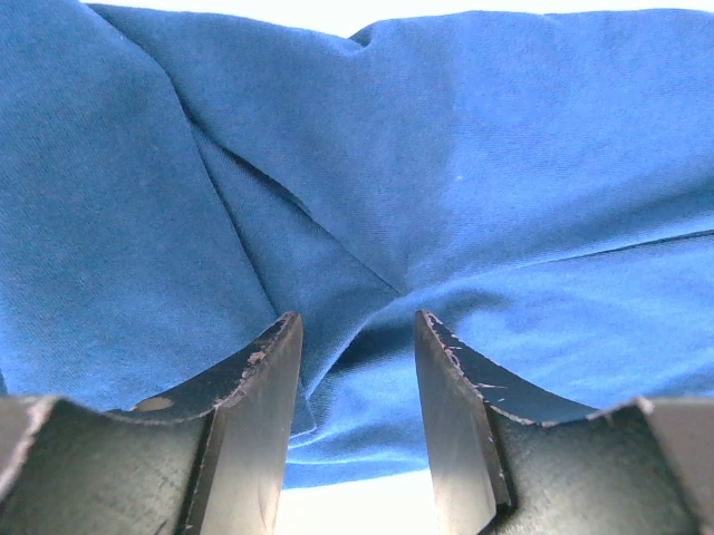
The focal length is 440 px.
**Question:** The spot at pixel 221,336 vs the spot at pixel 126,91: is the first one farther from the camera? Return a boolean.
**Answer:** True

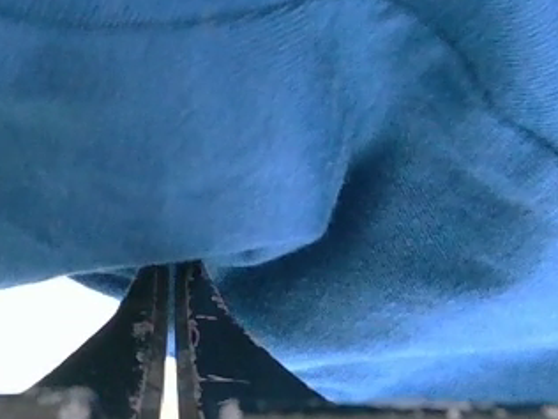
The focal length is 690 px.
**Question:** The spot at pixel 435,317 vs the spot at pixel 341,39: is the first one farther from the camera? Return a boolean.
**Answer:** True

